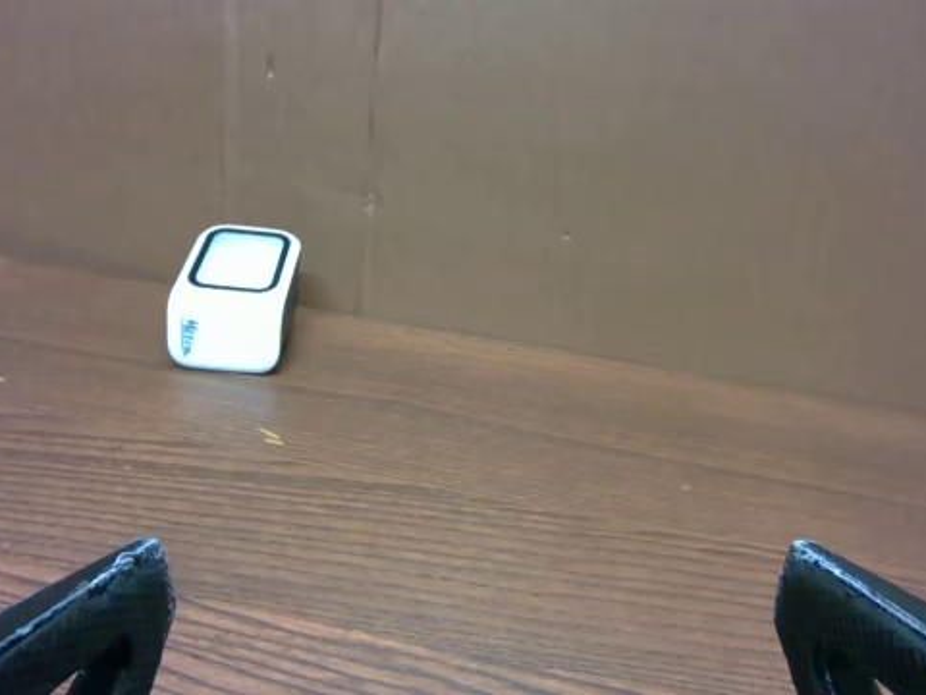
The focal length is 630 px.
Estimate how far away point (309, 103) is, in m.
0.580
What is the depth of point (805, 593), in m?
0.087
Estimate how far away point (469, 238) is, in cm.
60.8
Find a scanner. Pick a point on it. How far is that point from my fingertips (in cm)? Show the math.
Where the fingertips would meet: at (469, 574), depth ≈ 9.5 cm
Scanner: at (232, 300), depth ≈ 49.7 cm
Forward = object depth - fingertip depth = 49.7 - 9.5 = 40.2 cm
Right of the fingertips ≈ -18.9 cm
Down from the fingertips ≈ -7.0 cm
Total distance = √(forward² + right² + down²) = √(40.2² + (-18.9)² + (-7.0)²) = 45.0 cm
